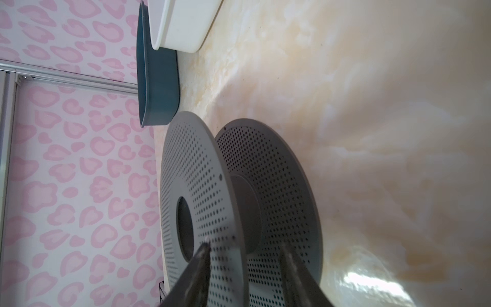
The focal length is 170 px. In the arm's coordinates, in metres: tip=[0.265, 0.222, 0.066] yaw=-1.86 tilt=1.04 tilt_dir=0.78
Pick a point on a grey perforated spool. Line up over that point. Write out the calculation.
Grey perforated spool: pixel (258, 155)
Spot straight below the gripper: (242, 252)
Error right in the image ≈ -0.052 m (measured parallel to the ground, though from here the point appears right of the landing spot)
Error up in the image ≈ 0.047 m
Image right, in the arm's axes = (cos(yaw), sin(yaw)) = (cos(-1.86), sin(-1.86)) = (-0.285, -0.958)
Image up, in the arm's axes = (-sin(yaw), cos(yaw)) = (0.958, -0.285)
Move = error right × image right + error up × image up = -0.052 × (-0.285, -0.958) + 0.047 × (0.958, -0.285) = (0.060, 0.036) m
Target = tip + move = (0.265, 0.222) + (0.060, 0.036) = (0.325, 0.258) m
Length of the move = √(0.060² + 0.036²) = 0.070 m
Lined up already (within 0.02 m)? 0.070 ≥ 0.02, so no
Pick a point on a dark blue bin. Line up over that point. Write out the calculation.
Dark blue bin: pixel (159, 92)
Spot straight below the gripper: (242, 252)
Error right in the image ≈ -0.302 m
Error up in the image ≈ 0.155 m
Image right, in the arm's axes = (cos(yaw), sin(yaw)) = (cos(-1.86), sin(-1.86)) = (-0.285, -0.958)
Image up, in the arm's axes = (-sin(yaw), cos(yaw)) = (0.958, -0.285)
Move = error right × image right + error up × image up = -0.302 × (-0.285, -0.958) + 0.155 × (0.958, -0.285) = (0.235, 0.245) m
Target = tip + move = (0.265, 0.222) + (0.235, 0.245) = (0.500, 0.467) m
Length of the move = √(0.235² + 0.245²) = 0.339 m
Lined up already (within 0.02 m)? 0.339 ≥ 0.02, so no
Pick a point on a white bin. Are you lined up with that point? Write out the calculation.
White bin: pixel (181, 19)
Spot straight below the gripper: (242, 252)
Error right in the image ≈ -0.152 m
Error up in the image ≈ 0.204 m
Image right, in the arm's axes = (cos(yaw), sin(yaw)) = (cos(-1.86), sin(-1.86)) = (-0.285, -0.958)
Image up, in the arm's axes = (-sin(yaw), cos(yaw)) = (0.958, -0.285)
Move = error right × image right + error up × image up = -0.152 × (-0.285, -0.958) + 0.204 × (0.958, -0.285) = (0.239, 0.087) m
Target = tip + move = (0.265, 0.222) + (0.239, 0.087) = (0.504, 0.309) m
Length of the move = √(0.239² + 0.087²) = 0.254 m
Lined up (within 0.02 m)? 0.254 ≥ 0.02, so no
